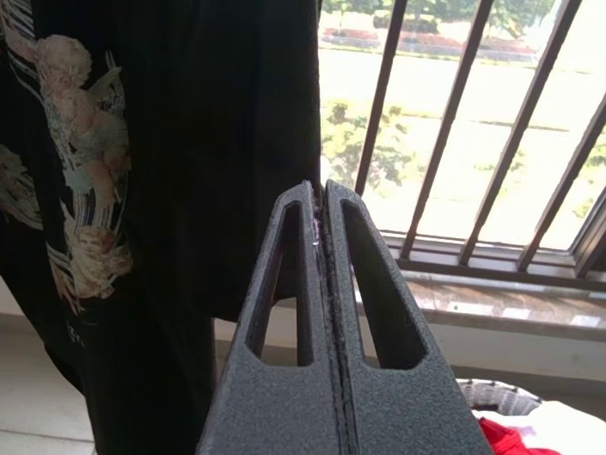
In the actual world, the surface at (535, 280) is how far from the surface at (332, 166)?
about 0.53 m
Depth reading at the surface at (535, 280)?
about 1.26 m
how far the surface at (585, 296) from the surface at (450, 180)
about 0.44 m
Which is nearest the camera out of the surface at (450, 180) and the surface at (15, 336)?
the surface at (450, 180)
Estimate how far the surface at (582, 353) lies from the surface at (15, 336) in the physical scene.
about 1.36 m
depth of the surface at (468, 216)
about 1.22 m
The surface at (582, 353) closer than the surface at (332, 166)? Reply YES or NO.
NO
